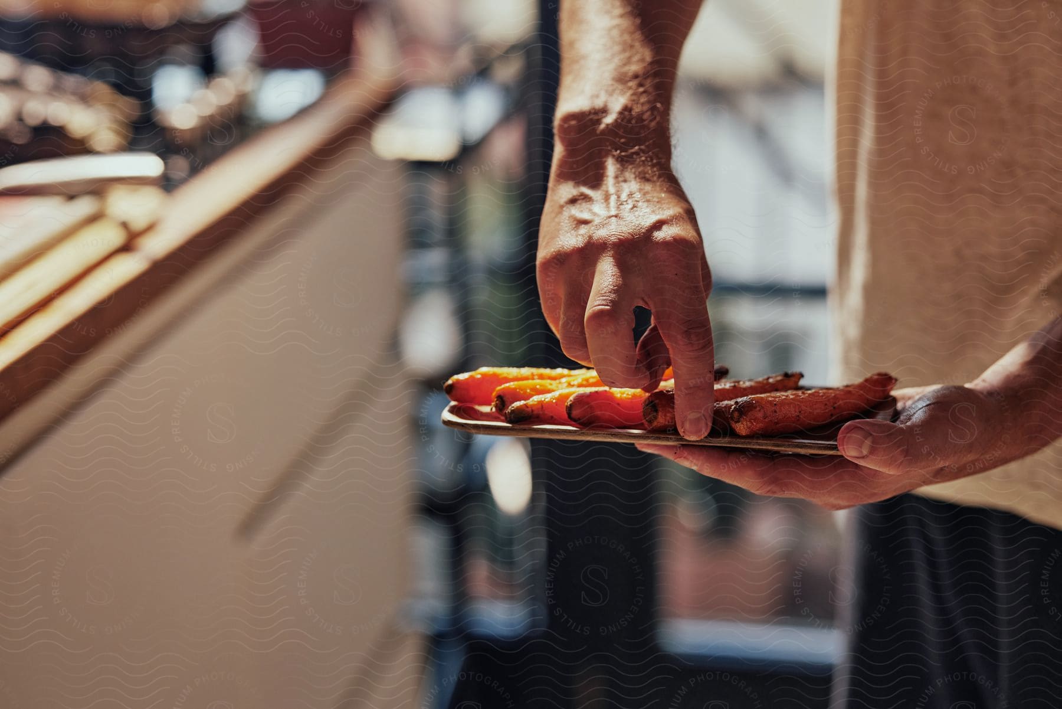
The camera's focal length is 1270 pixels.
**How wide must the gripper open to fit around the glazed carrot at pixel (x=805, y=406)? Use cm.**
2.1 cm

**What's your best estimate of how long the glazed carrot at pixel (x=805, y=406) is?
a. 2.4 cm
b. 3.8 cm
c. 9.6 cm
d. 6.0 cm**
c

**So how long's the wooden serving board at pixel (x=634, y=435)?
a. 24.1 cm
b. 43.9 cm
c. 13.2 cm**
a

**How wide does the orange carrot at pixel (x=495, y=379) measure? Use cm.**
2.1 cm

